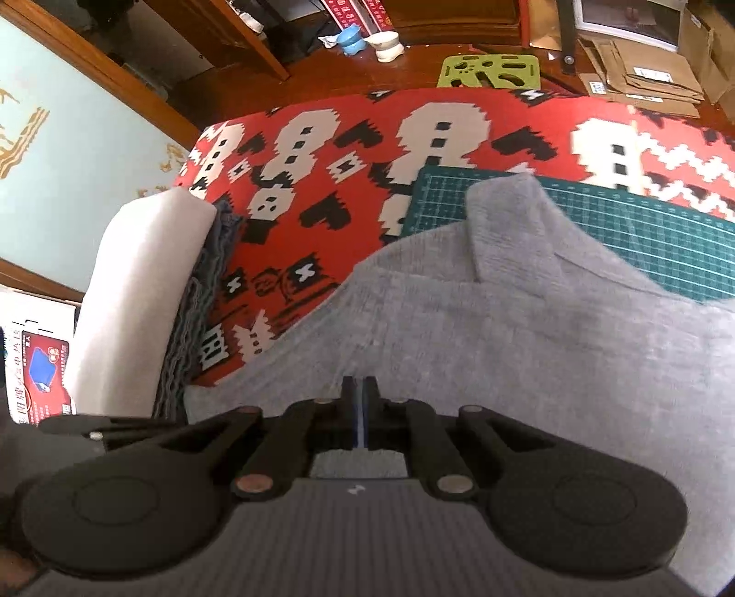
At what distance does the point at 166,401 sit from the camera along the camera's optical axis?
231 millimetres

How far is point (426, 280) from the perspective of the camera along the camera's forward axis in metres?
0.180

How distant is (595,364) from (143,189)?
1356 mm

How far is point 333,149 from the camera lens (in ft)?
0.863

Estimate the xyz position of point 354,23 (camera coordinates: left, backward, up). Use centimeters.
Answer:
(0.2, -110.2, 119.0)

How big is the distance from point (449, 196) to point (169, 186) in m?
1.265

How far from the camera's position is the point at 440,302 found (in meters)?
0.174

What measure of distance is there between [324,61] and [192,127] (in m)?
0.653

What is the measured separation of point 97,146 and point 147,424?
3.910 ft

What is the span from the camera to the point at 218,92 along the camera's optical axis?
166.0 centimetres

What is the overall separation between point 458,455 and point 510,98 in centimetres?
25.3

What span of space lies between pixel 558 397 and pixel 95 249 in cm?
132.2

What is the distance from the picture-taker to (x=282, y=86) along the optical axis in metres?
1.320

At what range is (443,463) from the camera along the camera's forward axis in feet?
0.202

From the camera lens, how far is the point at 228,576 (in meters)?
0.032

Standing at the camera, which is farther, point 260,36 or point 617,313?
point 260,36

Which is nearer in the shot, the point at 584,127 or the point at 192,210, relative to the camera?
the point at 584,127

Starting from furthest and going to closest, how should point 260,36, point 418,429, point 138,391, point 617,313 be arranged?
1. point 260,36
2. point 138,391
3. point 617,313
4. point 418,429

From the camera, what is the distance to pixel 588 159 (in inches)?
6.62

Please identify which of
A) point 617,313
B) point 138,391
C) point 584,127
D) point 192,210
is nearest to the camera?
point 617,313

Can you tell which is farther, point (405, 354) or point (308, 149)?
point (308, 149)

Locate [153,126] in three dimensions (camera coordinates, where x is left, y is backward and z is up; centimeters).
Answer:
(74.1, -97.6, 64.4)

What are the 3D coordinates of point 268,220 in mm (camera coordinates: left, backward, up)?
(70, -268, 66)
